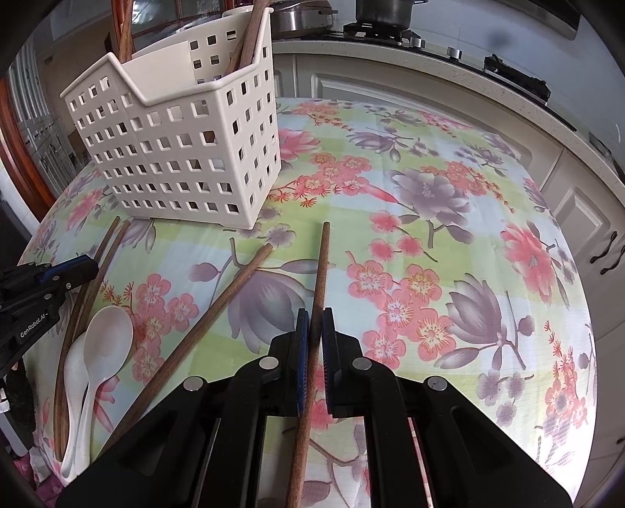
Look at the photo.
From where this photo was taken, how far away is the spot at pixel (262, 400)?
About 0.065 m

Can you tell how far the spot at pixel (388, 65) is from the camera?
About 0.412 m

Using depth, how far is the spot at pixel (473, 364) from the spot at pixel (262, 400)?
About 0.124 m

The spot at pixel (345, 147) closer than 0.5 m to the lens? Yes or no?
Yes

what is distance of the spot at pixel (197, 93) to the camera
About 0.084 m

